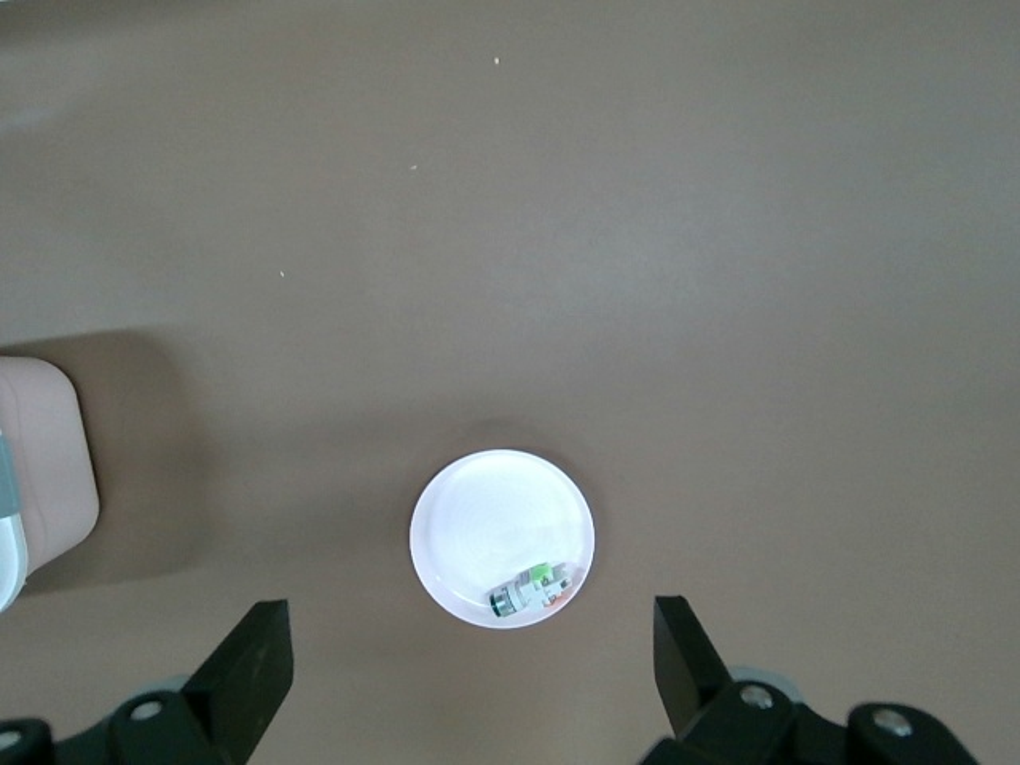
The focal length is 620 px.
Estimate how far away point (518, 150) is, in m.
0.595
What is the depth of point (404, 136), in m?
0.596
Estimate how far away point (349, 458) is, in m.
0.626
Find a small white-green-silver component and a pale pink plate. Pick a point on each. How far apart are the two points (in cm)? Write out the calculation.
Small white-green-silver component: pixel (533, 588), depth ~ 60.1 cm
Pale pink plate: pixel (496, 526), depth ~ 62.6 cm
Gap in the image plane ~ 6.6 cm
Depth gap = 62.6 - 60.1 = 2.5 cm
Distance = sqrt(gap in the image plane**2 + depth gap**2) = sqrt(6.6**2 + 2.5**2) = 7.1 cm
